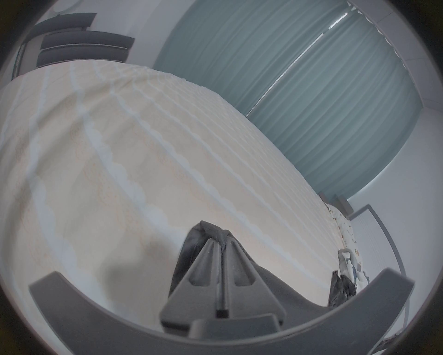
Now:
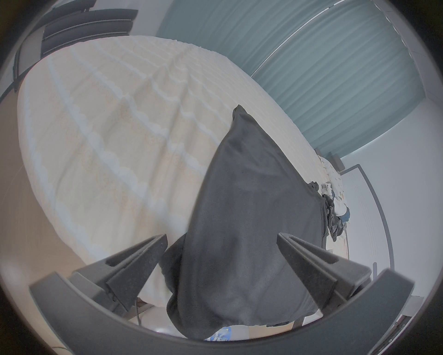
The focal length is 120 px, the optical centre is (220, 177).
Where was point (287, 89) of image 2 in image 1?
[287, 128]
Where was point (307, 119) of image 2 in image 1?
[310, 161]
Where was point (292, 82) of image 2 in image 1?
[292, 120]
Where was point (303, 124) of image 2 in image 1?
[305, 167]
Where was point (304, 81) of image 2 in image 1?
[306, 118]
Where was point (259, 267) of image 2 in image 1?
out of view
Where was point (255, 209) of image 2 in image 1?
out of view
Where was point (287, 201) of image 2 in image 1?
out of view
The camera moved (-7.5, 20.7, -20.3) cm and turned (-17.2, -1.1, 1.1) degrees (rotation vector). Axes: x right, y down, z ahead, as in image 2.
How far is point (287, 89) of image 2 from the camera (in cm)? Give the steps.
Same point in image 1: (287, 128)
Lens distortion: too large to triangulate
Depth by eye ≈ 110.5 cm
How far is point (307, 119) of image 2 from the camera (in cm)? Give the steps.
Same point in image 1: (310, 161)
Lens distortion: too large to triangulate
Depth by eye ≈ 125.3 cm
